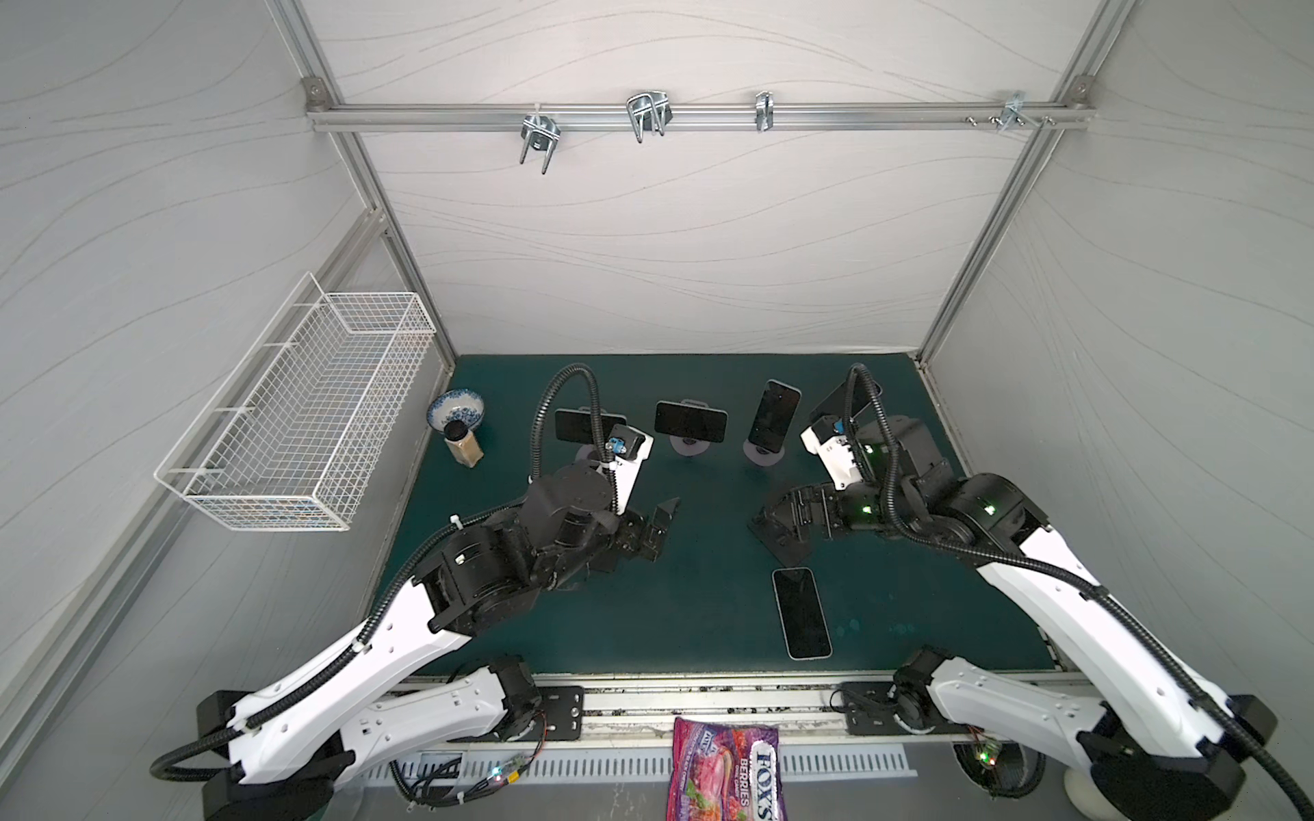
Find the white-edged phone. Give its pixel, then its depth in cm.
(807, 633), 82.4 cm
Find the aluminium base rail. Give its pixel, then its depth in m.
(544, 709), 0.751 m
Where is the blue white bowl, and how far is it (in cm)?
(454, 403), 110.3 cm
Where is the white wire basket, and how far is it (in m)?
(293, 432), 0.699 m
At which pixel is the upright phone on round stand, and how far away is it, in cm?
(777, 408), 96.1 cm
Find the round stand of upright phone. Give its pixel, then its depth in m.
(755, 453), 1.062 m
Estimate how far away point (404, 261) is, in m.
1.022
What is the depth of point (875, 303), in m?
1.165
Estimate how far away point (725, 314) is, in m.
1.175
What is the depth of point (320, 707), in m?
0.394
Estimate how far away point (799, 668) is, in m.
0.801
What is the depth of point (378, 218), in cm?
95.0
